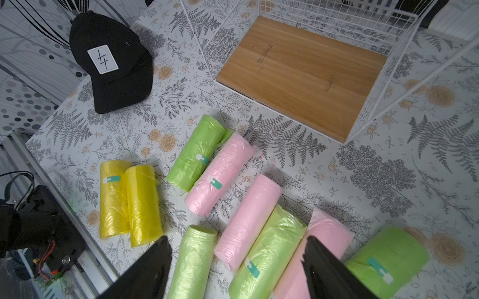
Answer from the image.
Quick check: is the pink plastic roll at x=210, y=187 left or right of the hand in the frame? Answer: Left.
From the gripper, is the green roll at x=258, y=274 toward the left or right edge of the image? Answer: Right.
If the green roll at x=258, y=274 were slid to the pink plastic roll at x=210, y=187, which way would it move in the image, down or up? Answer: Up.
